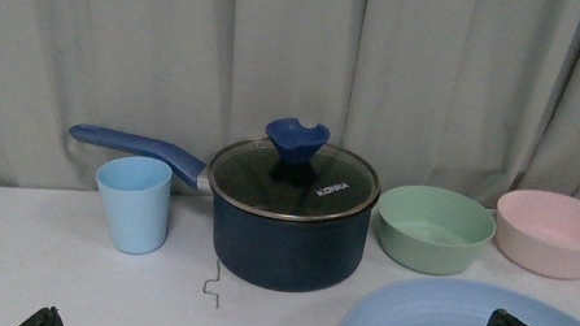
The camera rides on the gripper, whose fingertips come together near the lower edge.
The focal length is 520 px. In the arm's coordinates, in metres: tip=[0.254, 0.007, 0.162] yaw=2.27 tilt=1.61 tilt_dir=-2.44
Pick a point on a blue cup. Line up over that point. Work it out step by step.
Blue cup: at (140, 231)
Spot straight below the gripper: below the picture
Error right in the picture ≈ -0.077 m
Error up in the picture ≈ 0.379 m
Picture right, in the arm's axes = (cos(yaw), sin(yaw)) = (cos(2.27), sin(2.27)) = (-0.644, 0.765)
Picture up, in the arm's axes = (-sin(yaw), cos(yaw)) = (-0.765, -0.644)
Move = error right * picture right + error up * picture up = -0.077 * (-0.644, 0.765) + 0.379 * (-0.765, -0.644) = (-0.240, -0.303) m
Target = tip + move = (0.254, 0.007) + (-0.240, -0.303) = (0.014, -0.296) m
Length of the move = sqrt((-0.240)^2 + (-0.303)^2) = 0.387 m
Lined up to begin with (within 0.02 m)? 0.387 >= 0.02, so no
